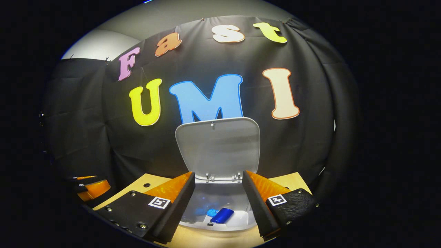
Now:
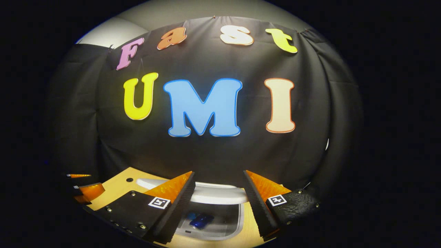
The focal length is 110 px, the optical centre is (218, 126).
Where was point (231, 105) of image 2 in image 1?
[235, 98]
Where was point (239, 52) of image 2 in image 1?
[233, 49]
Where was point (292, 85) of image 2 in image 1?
[289, 72]
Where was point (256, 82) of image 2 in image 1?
[254, 74]
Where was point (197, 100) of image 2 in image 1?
[203, 98]
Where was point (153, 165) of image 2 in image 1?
[169, 168]
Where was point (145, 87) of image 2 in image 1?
[151, 93]
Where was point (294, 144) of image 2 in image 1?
[302, 128]
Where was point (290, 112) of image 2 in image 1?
[292, 98]
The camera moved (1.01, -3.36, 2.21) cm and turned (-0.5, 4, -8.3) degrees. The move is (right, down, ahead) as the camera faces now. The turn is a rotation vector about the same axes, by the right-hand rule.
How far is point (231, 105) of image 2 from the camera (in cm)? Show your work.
Same point in image 1: (235, 98)
Lens distortion: too large to triangulate
Depth ≈ 46.9 cm
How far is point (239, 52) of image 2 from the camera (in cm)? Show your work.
Same point in image 1: (233, 49)
Lens distortion: too large to triangulate
Depth ≈ 41.8 cm
